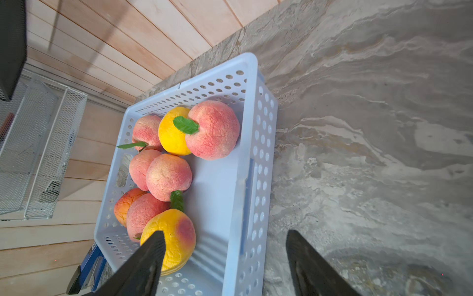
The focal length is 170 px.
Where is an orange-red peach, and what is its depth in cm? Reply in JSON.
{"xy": [170, 174], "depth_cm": 25.9}
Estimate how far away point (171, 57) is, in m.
0.412
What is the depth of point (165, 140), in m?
0.266
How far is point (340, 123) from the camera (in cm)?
16.6
